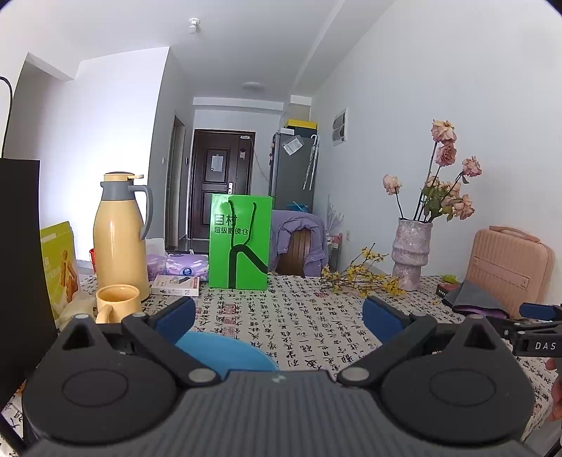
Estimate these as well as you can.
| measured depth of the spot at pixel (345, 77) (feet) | 7.8 |
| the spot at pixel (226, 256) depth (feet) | 2.5 |
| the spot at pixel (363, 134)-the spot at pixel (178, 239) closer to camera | spot at pixel (363, 134) |
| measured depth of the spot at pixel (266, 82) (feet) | 11.8 |
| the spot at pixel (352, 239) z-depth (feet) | 7.3 |
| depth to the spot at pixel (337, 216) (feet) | 8.6 |
